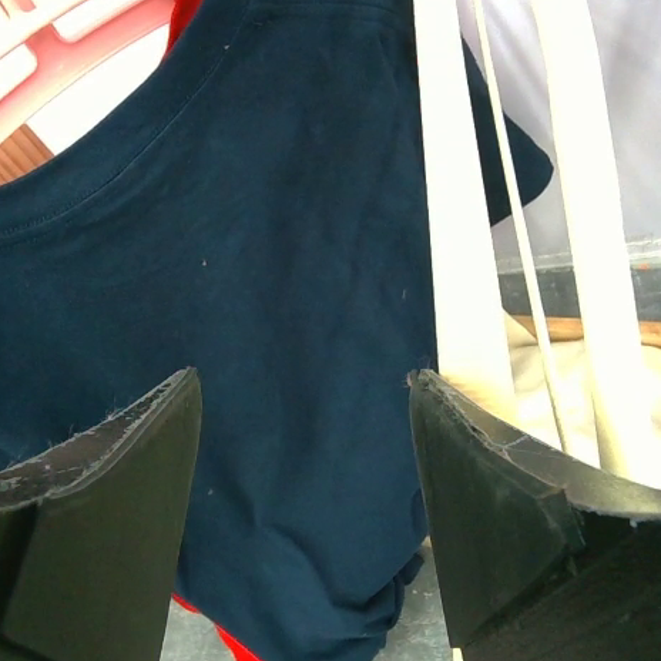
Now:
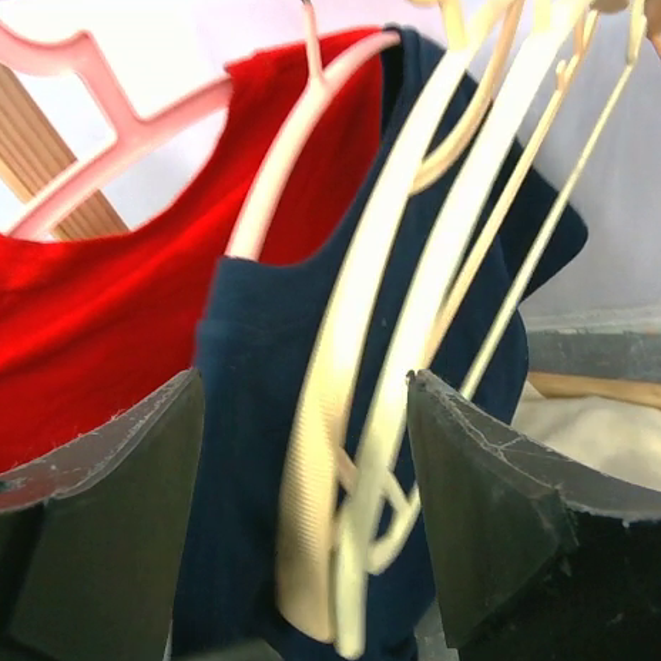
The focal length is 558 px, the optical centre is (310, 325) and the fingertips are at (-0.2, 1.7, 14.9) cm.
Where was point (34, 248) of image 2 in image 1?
out of view
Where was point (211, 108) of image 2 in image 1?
[150, 26]
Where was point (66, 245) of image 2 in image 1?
out of view
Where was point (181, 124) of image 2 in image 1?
[114, 46]
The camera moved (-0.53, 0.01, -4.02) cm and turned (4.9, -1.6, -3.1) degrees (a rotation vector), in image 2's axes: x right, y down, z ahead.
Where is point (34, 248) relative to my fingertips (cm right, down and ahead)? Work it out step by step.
Match in image 1: out of view, so can't triangulate
Depth by eye ≈ 27.9 cm
Right of the camera = (x - centre x) × depth / focal length = (34 - 310) × 27.9 / 558 = -13.8 cm
Down from the camera = (y - centre y) × depth / focal length = (248 - 325) × 27.9 / 558 = -3.8 cm
From the fingertips = (right, down, depth) - fingertips = (-13.8, -3.8, 27.9) - (-0.2, 1.7, 14.9) = (-13.6, -5.5, 13.0) cm
Between the fingers? no
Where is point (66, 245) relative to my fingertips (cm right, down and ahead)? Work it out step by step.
Match in image 1: out of view, so can't triangulate
Depth by eye ≈ 28.8 cm
Right of the camera = (x - centre x) × depth / focal length = (66 - 310) × 28.8 / 558 = -12.6 cm
Down from the camera = (y - centre y) × depth / focal length = (245 - 325) × 28.8 / 558 = -4.1 cm
From the fingertips = (right, down, depth) - fingertips = (-12.6, -4.1, 28.8) - (-0.2, 1.7, 14.9) = (-12.4, -5.8, 13.9) cm
Between the fingers? no
